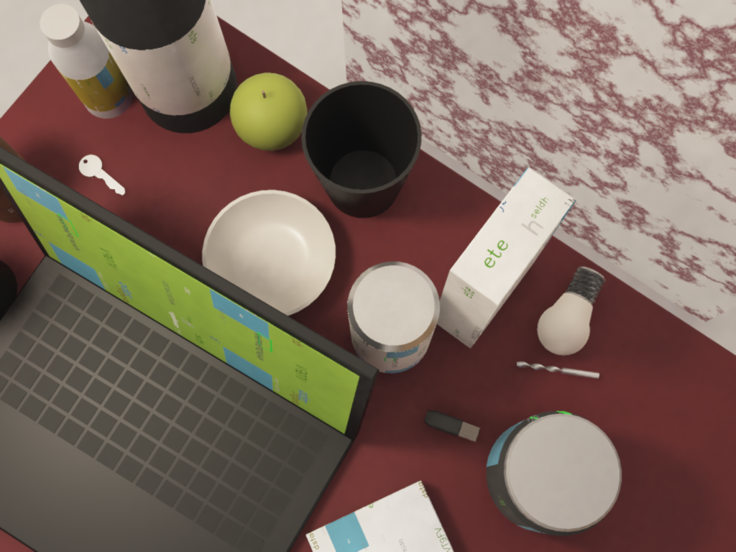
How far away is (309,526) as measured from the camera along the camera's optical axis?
0.73m

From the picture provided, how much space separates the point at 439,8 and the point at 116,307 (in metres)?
0.70

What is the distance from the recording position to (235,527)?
0.72 metres

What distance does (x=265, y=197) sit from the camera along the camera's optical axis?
0.77m

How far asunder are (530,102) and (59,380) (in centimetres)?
82.3

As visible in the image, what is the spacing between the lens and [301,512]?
2.359 ft

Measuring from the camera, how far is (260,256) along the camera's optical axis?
0.78m

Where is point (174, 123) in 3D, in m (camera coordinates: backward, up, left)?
(-0.787, 0.132, 0.167)

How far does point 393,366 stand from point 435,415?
5.7 cm

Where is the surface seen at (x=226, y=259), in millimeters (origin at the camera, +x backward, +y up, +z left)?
(-772, 14, 120)

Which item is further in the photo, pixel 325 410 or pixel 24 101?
pixel 24 101

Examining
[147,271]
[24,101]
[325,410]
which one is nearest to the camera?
[147,271]

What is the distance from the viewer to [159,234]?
0.79 meters

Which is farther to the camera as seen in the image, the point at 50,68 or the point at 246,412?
the point at 50,68

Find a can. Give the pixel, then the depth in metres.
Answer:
[392,315], 0.644 metres

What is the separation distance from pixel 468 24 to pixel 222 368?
0.69 metres

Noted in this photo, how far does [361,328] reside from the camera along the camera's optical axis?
2.106 ft

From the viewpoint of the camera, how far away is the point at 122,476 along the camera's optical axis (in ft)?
2.38
